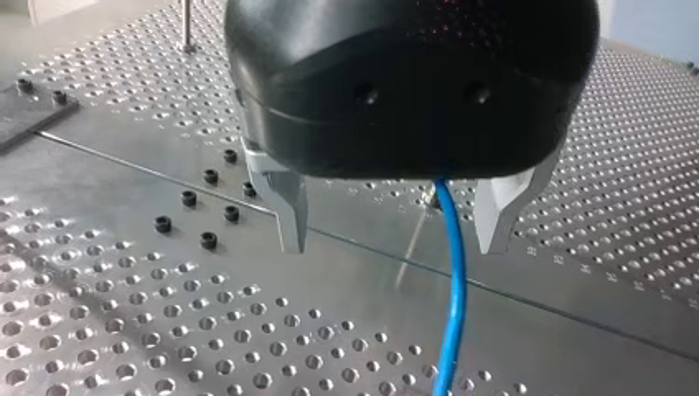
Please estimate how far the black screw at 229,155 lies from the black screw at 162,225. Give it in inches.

About 4 inches

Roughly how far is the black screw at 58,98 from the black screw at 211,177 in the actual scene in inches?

About 6 inches

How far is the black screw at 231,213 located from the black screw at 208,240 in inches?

About 1 inch

